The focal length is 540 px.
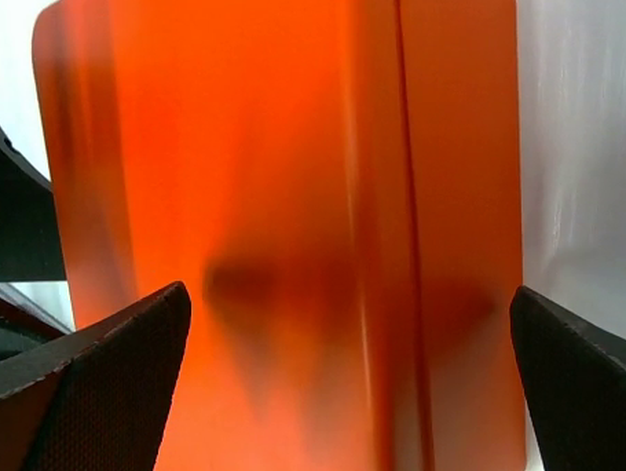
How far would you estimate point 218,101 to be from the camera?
13.6 centimetres

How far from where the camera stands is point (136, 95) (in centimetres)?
16.6

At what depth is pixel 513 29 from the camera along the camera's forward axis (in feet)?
0.457

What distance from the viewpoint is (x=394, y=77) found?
4.25 inches

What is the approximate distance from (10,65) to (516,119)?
0.430 metres

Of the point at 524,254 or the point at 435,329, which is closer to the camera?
the point at 435,329

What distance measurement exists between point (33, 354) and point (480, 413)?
0.335 feet

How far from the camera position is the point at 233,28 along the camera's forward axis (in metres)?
0.126

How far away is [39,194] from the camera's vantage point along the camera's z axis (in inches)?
9.94

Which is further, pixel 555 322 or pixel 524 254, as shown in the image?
pixel 524 254

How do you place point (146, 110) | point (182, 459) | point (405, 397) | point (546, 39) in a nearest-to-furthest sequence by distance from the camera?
point (405, 397) → point (546, 39) → point (146, 110) → point (182, 459)

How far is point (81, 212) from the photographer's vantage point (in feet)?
0.708

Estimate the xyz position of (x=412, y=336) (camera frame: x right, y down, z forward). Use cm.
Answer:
(2.1, 2.1, 11.3)

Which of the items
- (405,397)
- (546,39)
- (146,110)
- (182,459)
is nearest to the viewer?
(405,397)

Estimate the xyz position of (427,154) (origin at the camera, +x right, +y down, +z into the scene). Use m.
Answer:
(0.025, -0.018, 0.117)

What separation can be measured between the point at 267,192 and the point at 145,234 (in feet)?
0.226

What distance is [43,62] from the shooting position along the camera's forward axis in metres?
0.215

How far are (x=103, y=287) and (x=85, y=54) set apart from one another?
0.085 metres

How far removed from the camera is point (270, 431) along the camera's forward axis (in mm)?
143

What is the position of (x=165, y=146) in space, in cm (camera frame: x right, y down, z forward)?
(-4.2, -2.6, 15.9)

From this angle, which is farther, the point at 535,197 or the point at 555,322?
the point at 535,197

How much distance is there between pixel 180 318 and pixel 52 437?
0.060m

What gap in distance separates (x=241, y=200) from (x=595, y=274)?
0.318ft
